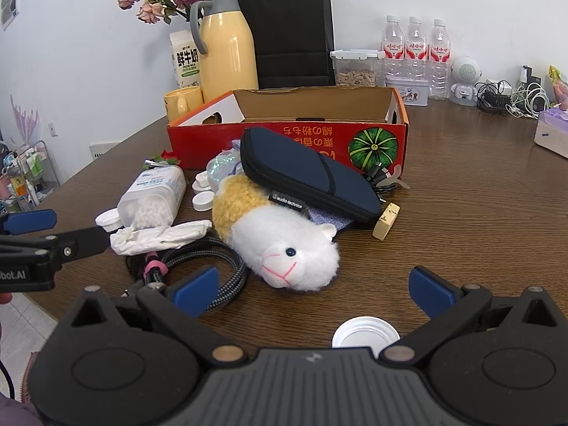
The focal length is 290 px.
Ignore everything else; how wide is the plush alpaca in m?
0.053 m

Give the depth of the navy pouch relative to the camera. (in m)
0.214 m

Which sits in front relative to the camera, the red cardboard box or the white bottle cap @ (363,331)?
the white bottle cap

